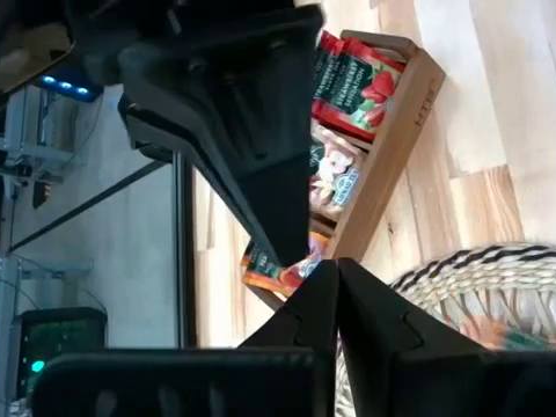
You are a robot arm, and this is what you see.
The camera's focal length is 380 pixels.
Query: What's the length of the vector from the spot at x=165, y=293 to the spot at x=57, y=118 in centimetres?
Result: 218.0
Query: what is distance of the spot at x=511, y=181 to the camera
(Unit: centimetres)
Result: 25.8
Query: Find the distance between the spot at x=57, y=118 and the camera. (Unit: centimetres)
Result: 339.0
Query: Depth reading at the spot at x=165, y=293 in centimetres?
Result: 215.0
Query: Which is closer: the spot at x=507, y=33, the spot at x=153, y=57?
Result: spot at x=153, y=57
Query: Depth of the spot at x=375, y=199 from the viewer in centimetres?
Result: 31.4
